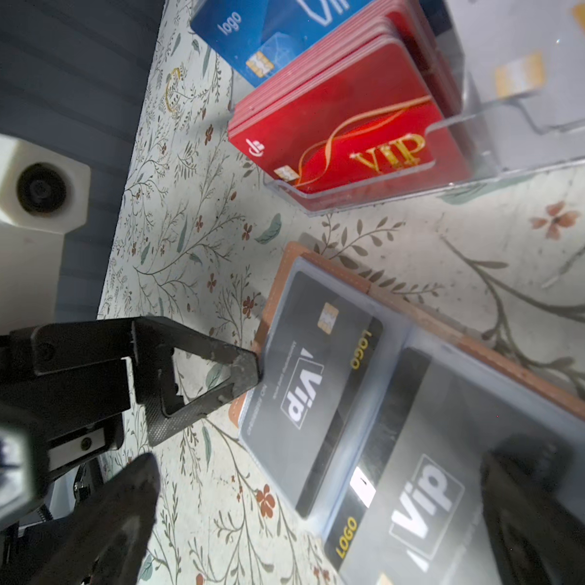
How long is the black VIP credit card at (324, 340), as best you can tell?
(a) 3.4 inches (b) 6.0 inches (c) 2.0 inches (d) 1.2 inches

a

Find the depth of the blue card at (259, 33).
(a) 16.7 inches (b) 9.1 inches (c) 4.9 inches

c

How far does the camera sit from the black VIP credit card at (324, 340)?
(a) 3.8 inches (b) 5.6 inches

b

